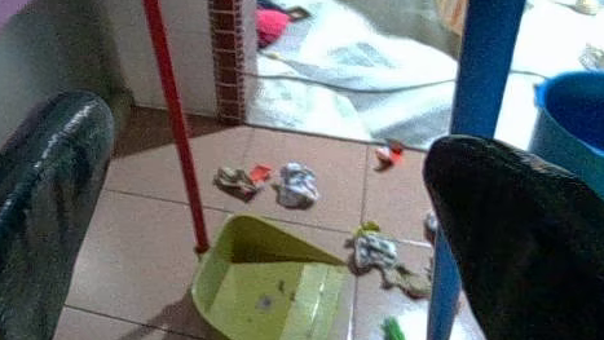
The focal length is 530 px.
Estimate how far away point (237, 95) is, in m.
1.33
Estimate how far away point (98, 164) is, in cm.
9.4
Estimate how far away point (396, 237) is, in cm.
109.2
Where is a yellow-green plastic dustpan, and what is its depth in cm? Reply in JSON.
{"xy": [274, 299], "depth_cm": 98.4}
